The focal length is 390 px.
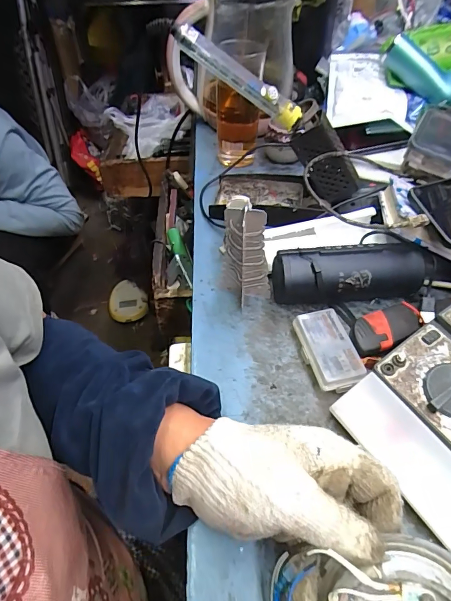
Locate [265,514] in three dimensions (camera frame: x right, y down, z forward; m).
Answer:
(0.023, 0.122, 0.226)

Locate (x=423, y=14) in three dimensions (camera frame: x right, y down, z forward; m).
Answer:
(0.412, -0.595, 0.821)

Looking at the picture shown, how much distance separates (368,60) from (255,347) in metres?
0.626

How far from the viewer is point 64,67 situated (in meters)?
1.564

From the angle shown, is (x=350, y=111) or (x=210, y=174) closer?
(x=210, y=174)

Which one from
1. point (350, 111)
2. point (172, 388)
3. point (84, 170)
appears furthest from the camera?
point (84, 170)

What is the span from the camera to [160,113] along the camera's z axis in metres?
0.965

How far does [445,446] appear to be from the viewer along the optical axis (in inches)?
11.89

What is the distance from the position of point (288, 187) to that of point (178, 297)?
0.709 ft

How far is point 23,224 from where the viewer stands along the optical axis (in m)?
0.993

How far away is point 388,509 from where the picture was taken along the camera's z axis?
239 millimetres

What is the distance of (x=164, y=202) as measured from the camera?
71.2 cm

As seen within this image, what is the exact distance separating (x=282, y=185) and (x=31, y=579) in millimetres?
489

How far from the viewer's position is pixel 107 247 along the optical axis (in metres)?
1.686

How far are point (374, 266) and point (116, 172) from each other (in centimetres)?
65.2

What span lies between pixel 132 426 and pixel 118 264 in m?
1.382

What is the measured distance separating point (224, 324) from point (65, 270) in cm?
151.6

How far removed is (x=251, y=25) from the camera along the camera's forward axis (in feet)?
1.974

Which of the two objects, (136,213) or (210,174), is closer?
(210,174)

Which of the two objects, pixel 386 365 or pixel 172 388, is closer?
pixel 172 388

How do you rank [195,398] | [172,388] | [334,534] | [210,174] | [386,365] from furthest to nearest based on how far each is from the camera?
[210,174], [386,365], [195,398], [172,388], [334,534]

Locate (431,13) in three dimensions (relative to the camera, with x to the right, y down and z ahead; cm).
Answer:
(42.3, -59.1, 81.2)

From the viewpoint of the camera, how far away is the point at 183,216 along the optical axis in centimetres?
71.7
